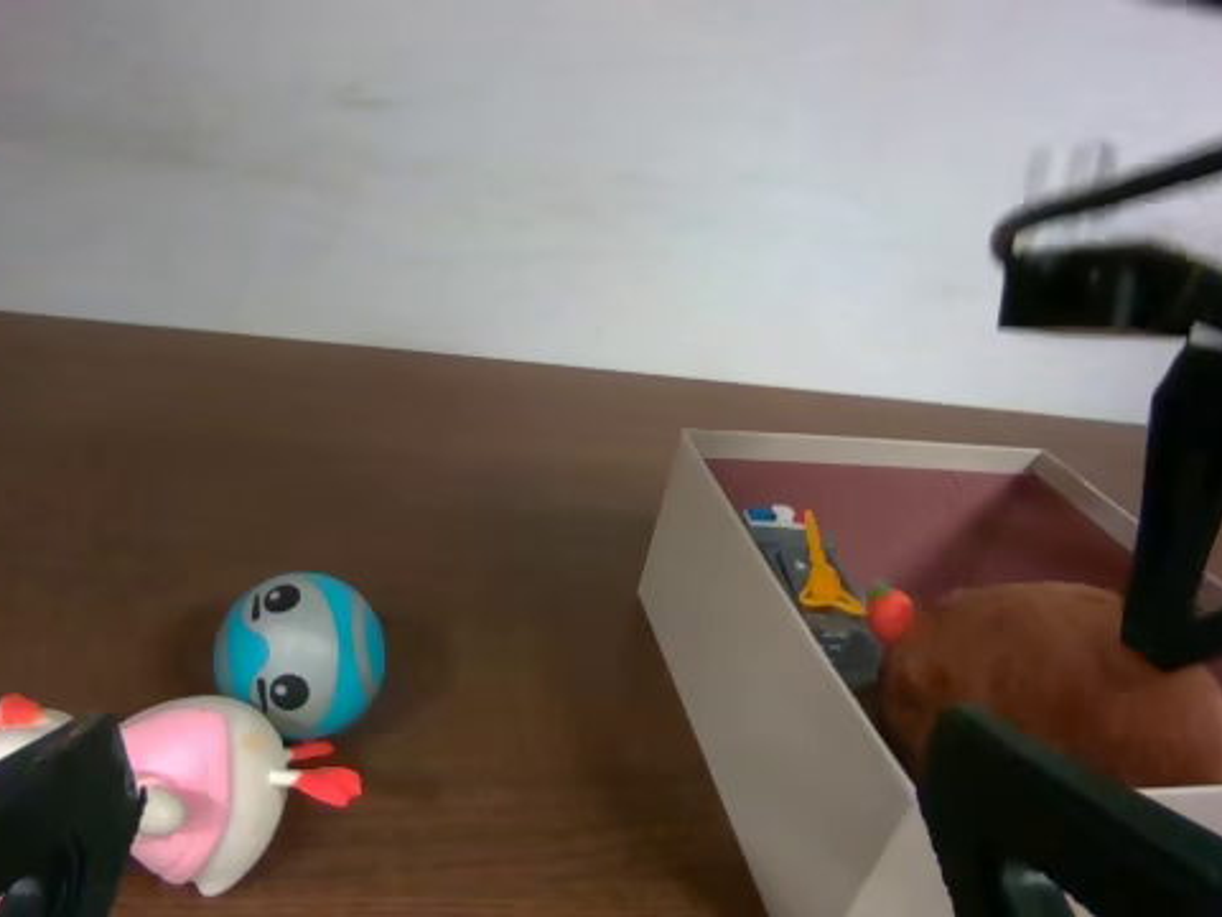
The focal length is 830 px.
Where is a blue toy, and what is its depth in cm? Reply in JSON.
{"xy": [304, 648], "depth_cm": 27.1}
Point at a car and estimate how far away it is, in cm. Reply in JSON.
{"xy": [815, 574], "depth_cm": 34.5}
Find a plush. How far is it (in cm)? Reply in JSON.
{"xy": [1045, 676], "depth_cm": 29.4}
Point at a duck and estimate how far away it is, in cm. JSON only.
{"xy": [204, 780], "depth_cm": 23.2}
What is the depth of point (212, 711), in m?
0.241
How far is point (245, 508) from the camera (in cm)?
42.0
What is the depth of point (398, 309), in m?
0.606
